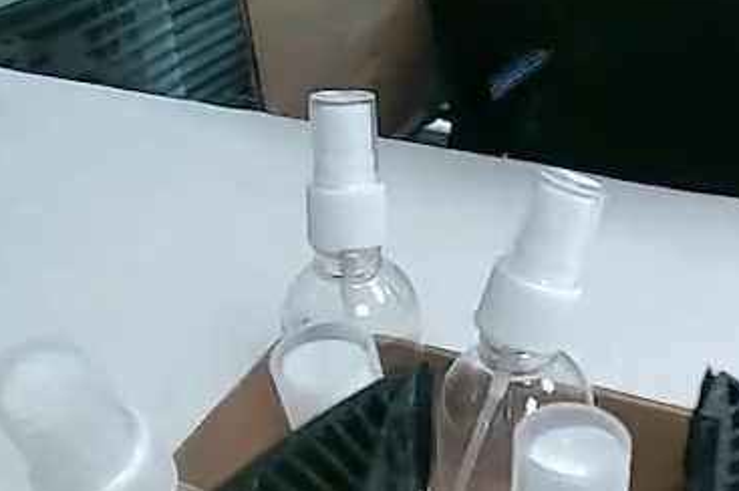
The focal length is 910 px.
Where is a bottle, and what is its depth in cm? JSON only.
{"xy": [520, 371], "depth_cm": 22.6}
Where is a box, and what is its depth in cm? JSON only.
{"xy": [246, 421], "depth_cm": 29.7}
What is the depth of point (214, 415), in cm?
28.2
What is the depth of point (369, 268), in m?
0.261
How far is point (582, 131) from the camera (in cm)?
65.9
